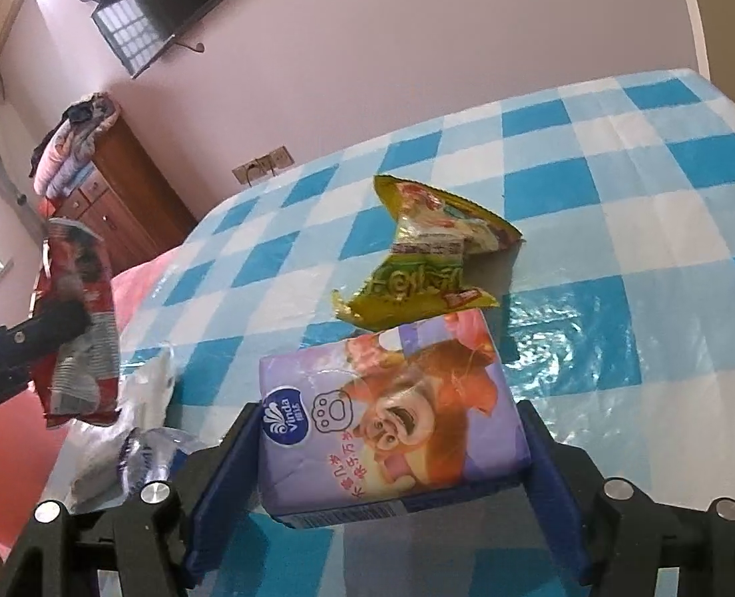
In terms of distance to the camera, which is greater: the table at (x=690, y=237) or the purple tissue pack at (x=390, y=423)? Answer in JSON. -> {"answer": "table"}
Quick one: depth of the yellow-green snack wrapper at (x=430, y=270) in cm? Roughly is fine. Answer in JSON. -> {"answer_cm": 17}
What depth does the camera see the point at (x=281, y=167) at in cm? Roughly is fine. Answer in JSON. -> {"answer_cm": 174}
Which is further into the scene, the point at (x=210, y=349) or the point at (x=223, y=489)? Answer in JSON. -> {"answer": "point at (x=210, y=349)"}
what is distance of the point at (x=429, y=269) to the camera
Use cm. Roughly is fine. Answer in JSON. -> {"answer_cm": 17}
whether the point at (x=502, y=300) is farther from the viewer than the point at (x=666, y=441)
Answer in JSON. -> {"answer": true}
